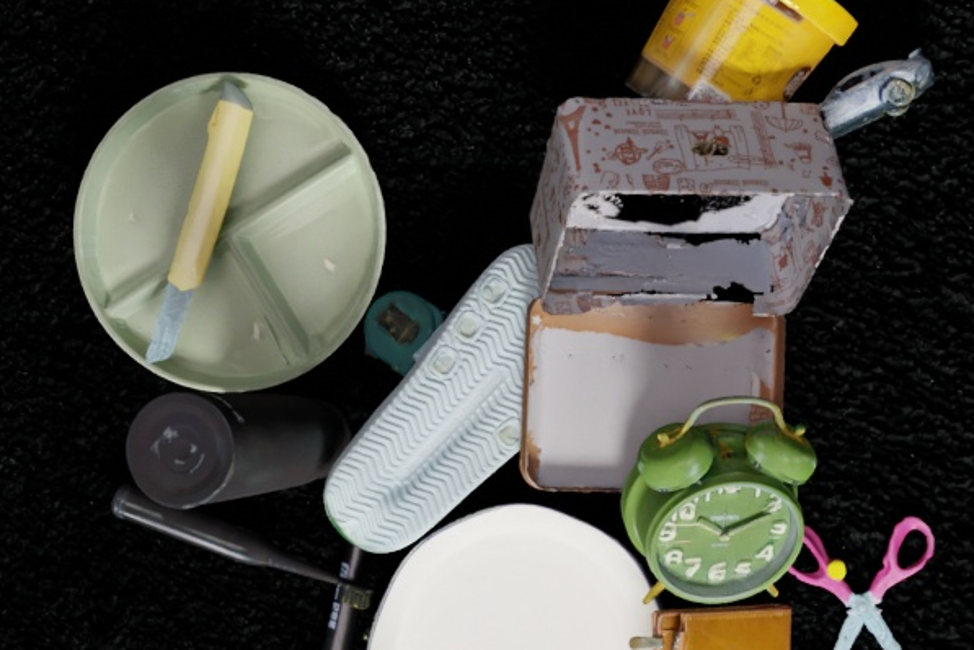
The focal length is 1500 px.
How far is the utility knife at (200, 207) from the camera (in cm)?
106.4
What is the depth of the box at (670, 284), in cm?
97.2
